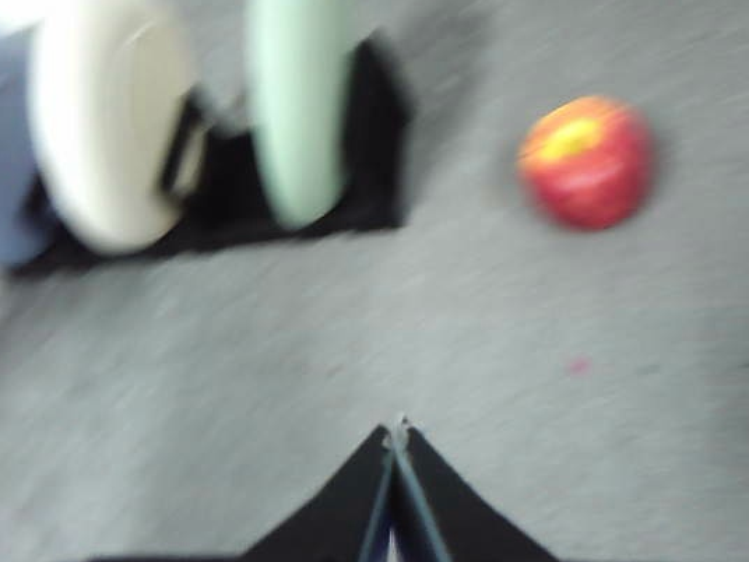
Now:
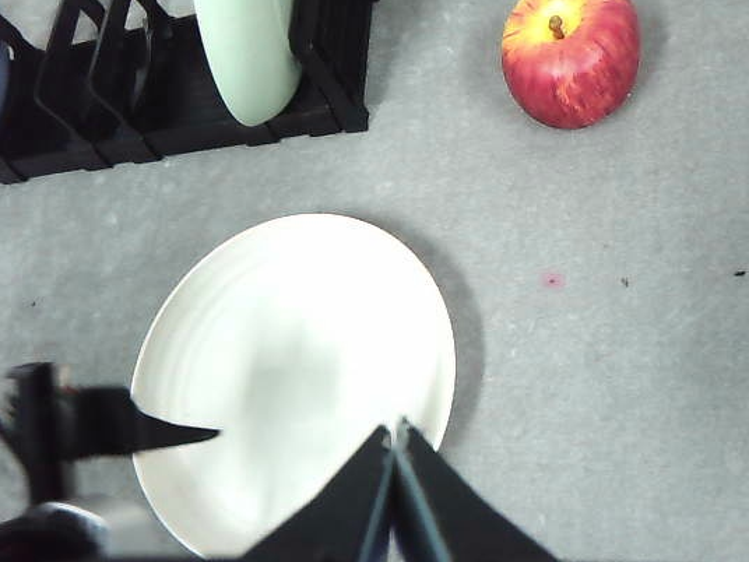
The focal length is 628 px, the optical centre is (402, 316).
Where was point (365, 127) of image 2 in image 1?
[404, 226]
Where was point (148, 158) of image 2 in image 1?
[203, 252]
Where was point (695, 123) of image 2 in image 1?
[706, 227]
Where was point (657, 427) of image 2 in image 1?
[685, 507]
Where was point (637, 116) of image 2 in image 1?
[653, 220]
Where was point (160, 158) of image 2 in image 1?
[214, 252]
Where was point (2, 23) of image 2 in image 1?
hidden
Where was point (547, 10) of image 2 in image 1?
[571, 127]
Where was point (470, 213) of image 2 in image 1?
[500, 303]
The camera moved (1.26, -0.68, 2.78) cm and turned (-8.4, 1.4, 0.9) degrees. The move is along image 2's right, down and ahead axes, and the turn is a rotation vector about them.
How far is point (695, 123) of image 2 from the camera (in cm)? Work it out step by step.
Same point in image 1: (706, 227)
Lens distortion: small
With the camera's turn undone = (706, 227) rotated by (8.4, -1.4, -0.9) degrees = (695, 127)
Parallax in y = 127 - 123 = 4 px, too small to triangulate
Depth: about 34.3 cm
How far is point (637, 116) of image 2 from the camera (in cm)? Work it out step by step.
Same point in image 1: (653, 220)
Lens distortion: small
With the camera's turn undone = (653, 220) rotated by (8.4, -1.4, -0.9) degrees = (641, 120)
Parallax in x = 641 - 637 = 4 px, too small to triangulate
Depth: about 35.6 cm
